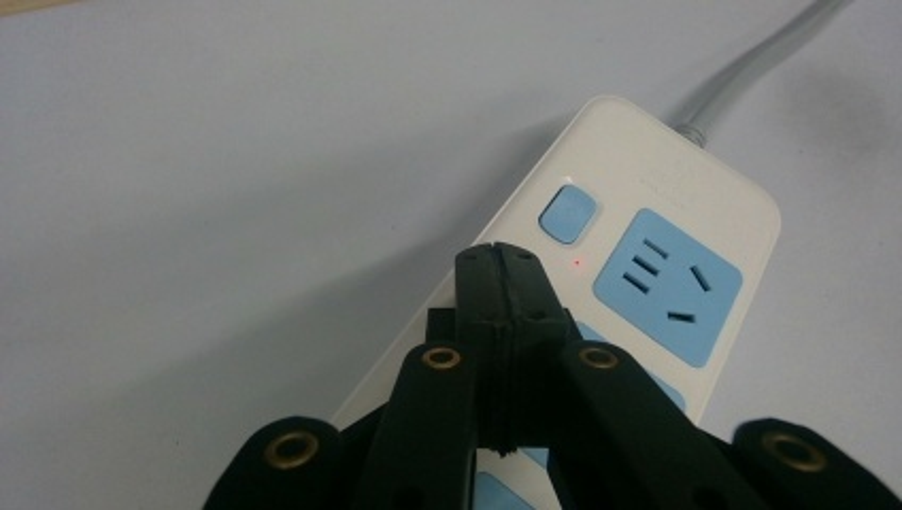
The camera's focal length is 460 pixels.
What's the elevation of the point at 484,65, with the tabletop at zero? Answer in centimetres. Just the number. 0.0
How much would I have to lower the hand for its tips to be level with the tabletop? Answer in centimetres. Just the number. 3.1
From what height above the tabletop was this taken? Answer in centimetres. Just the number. 13.7
